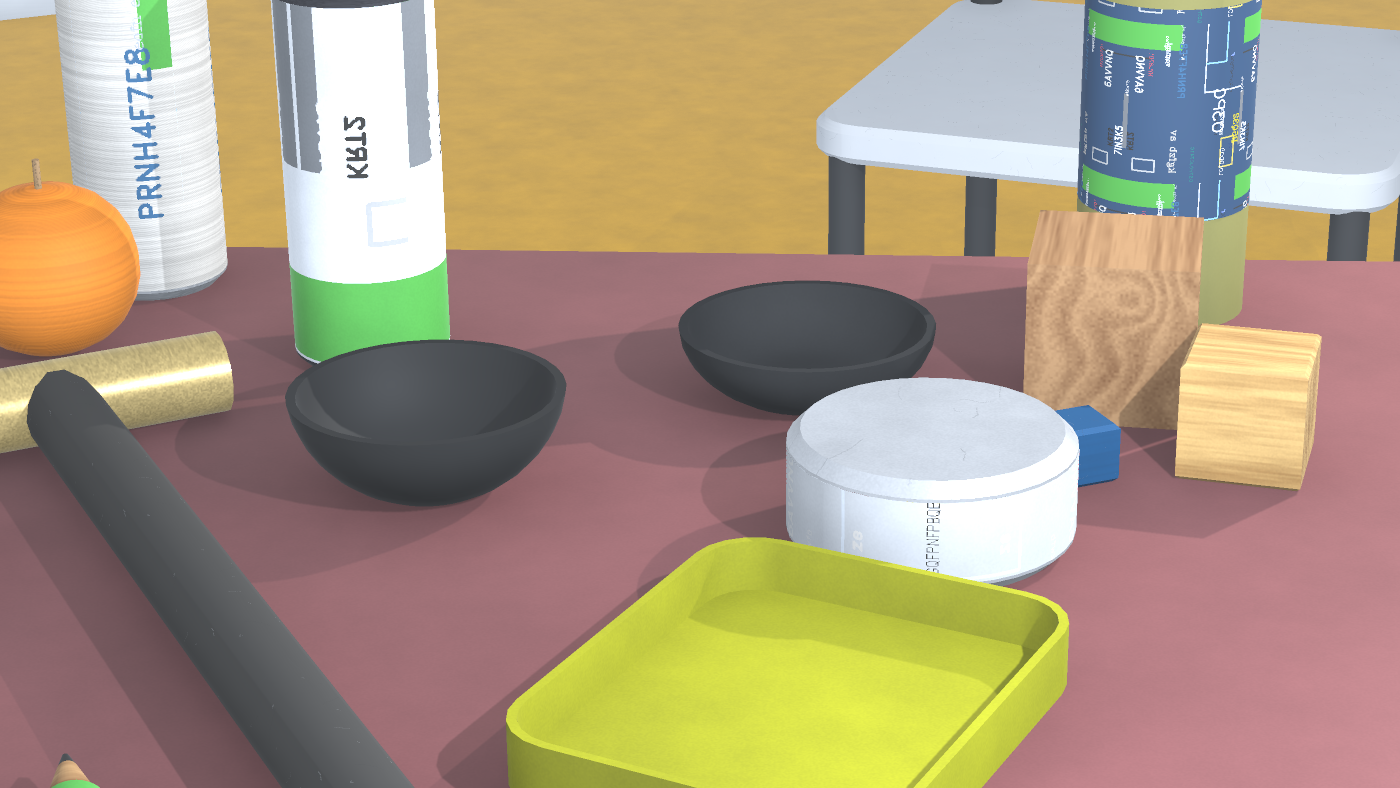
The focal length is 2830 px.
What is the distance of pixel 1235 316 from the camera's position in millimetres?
1002

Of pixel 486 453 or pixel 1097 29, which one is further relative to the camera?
pixel 1097 29

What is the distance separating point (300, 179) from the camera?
3.065 ft

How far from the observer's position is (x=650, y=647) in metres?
0.765

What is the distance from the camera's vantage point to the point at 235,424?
92.2cm

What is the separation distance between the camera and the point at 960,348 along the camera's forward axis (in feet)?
3.204

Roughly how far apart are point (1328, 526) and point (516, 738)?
278mm

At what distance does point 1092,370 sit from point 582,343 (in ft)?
0.606

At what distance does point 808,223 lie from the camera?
131.74 inches

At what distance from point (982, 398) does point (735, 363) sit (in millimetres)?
93

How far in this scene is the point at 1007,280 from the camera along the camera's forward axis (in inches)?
40.92

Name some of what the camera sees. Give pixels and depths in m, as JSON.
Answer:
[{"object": "bowl", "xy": [803, 341], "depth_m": 0.964}]

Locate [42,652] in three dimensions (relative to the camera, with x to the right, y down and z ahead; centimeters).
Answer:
(-18.0, 7.1, 77.4)

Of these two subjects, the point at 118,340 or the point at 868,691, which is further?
the point at 118,340

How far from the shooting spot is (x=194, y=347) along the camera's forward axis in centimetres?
91.7

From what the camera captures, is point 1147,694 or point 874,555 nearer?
point 1147,694

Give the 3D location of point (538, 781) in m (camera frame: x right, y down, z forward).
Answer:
(-0.039, 0.094, 0.690)

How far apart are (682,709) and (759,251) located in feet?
8.319
